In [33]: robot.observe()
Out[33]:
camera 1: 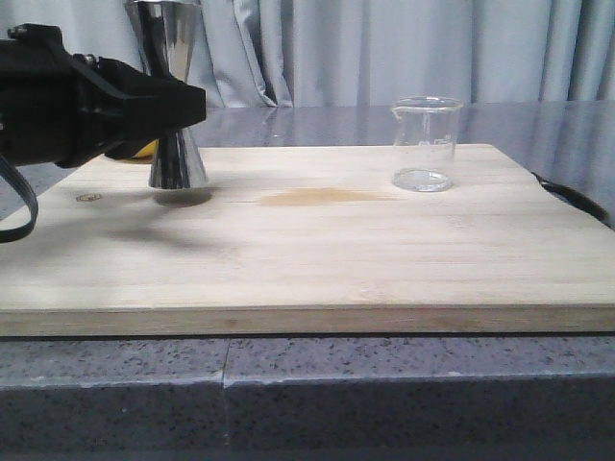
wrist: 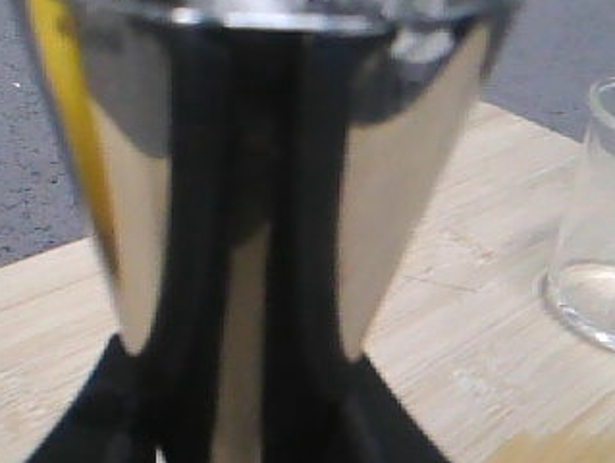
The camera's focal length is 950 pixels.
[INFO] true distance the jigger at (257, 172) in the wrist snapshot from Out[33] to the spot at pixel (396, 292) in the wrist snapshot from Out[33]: 0.20 m
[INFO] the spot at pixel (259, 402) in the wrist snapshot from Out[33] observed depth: 0.09 m
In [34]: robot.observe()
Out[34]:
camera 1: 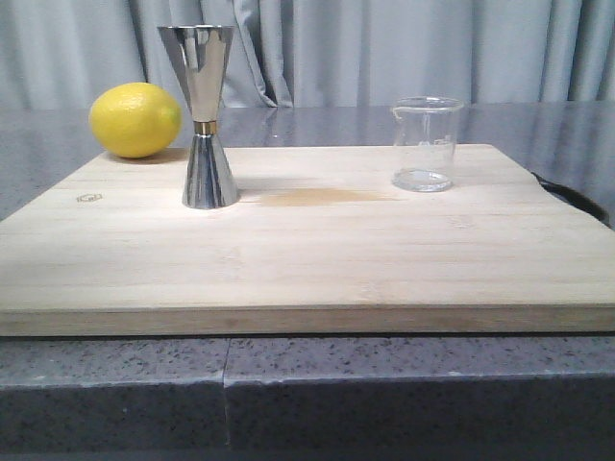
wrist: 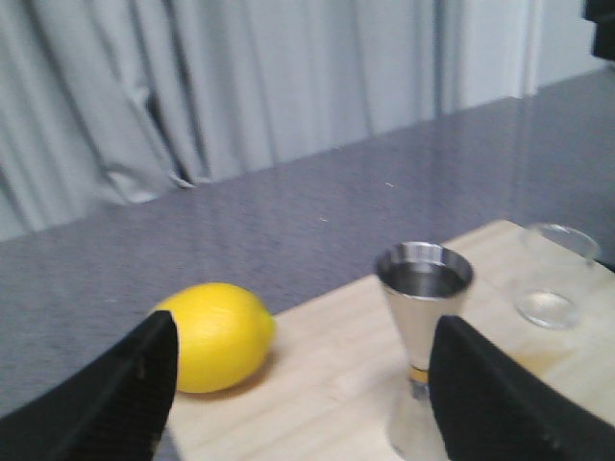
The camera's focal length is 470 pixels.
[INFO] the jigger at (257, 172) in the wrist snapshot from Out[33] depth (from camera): 0.07 m
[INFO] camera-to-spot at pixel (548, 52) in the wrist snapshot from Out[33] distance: 0.52 m
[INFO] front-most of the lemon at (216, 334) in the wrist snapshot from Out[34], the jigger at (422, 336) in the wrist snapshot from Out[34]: the jigger
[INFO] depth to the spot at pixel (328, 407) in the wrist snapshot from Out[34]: 0.30 m
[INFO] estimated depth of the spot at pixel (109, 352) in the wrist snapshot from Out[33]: 0.11 m
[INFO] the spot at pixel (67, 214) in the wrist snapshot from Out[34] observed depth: 0.58 m
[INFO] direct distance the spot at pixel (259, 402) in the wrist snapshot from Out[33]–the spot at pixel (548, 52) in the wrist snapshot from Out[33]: 0.47 m
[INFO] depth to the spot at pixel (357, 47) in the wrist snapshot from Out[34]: 0.73 m
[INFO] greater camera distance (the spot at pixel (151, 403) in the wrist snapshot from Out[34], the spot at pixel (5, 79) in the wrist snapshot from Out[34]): the spot at pixel (5, 79) in the wrist snapshot from Out[34]
